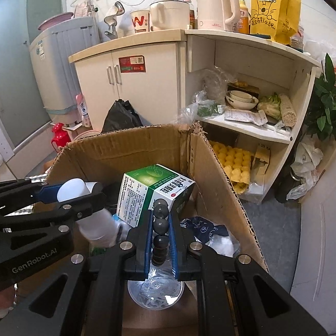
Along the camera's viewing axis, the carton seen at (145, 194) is 19.7 cm out.
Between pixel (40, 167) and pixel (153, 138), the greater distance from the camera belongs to pixel (40, 167).
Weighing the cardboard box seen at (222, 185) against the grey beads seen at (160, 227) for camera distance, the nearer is the grey beads.
